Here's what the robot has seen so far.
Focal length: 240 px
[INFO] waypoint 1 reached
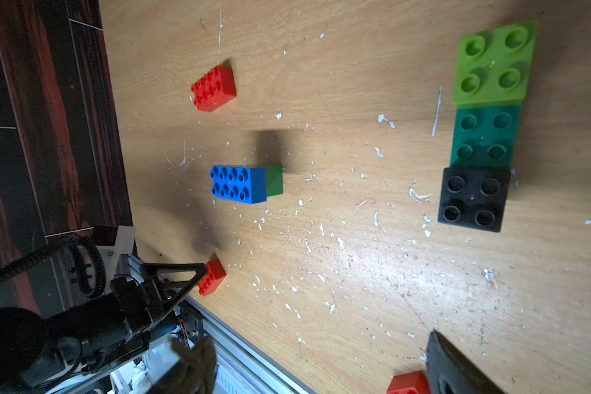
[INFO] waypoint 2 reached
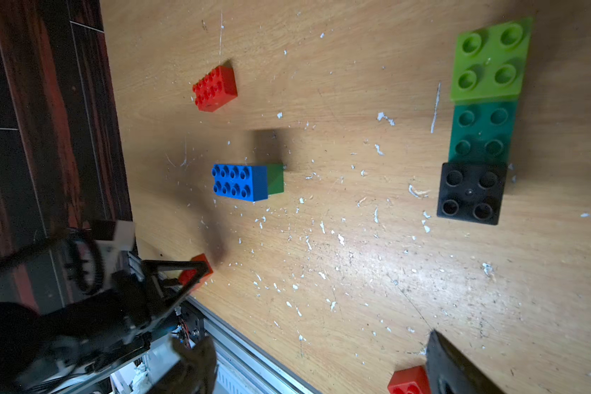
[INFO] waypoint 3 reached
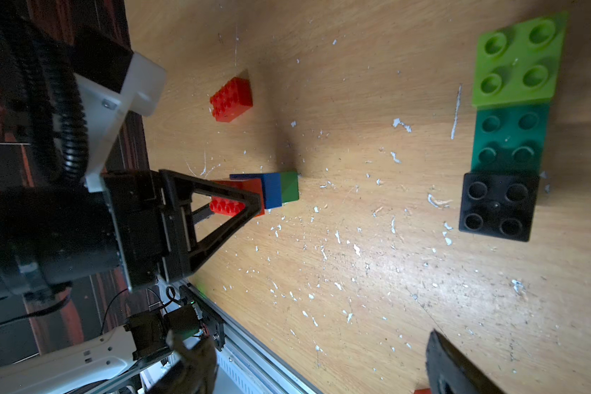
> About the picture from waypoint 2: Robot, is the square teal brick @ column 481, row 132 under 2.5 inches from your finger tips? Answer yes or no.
no
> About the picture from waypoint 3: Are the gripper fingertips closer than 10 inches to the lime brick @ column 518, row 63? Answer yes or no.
yes
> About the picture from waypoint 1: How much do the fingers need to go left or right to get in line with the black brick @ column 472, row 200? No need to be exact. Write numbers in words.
right three inches
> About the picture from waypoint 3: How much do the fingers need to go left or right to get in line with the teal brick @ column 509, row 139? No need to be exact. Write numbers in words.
right four inches
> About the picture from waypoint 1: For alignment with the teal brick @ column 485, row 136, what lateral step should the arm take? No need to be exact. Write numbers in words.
right four inches
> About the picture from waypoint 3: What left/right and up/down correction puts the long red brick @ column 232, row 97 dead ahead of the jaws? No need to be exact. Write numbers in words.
left four inches, then up three inches
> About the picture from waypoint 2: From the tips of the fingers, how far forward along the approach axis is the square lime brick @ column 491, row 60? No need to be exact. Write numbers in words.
three inches
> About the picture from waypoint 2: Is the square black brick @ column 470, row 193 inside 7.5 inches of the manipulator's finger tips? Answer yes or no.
yes
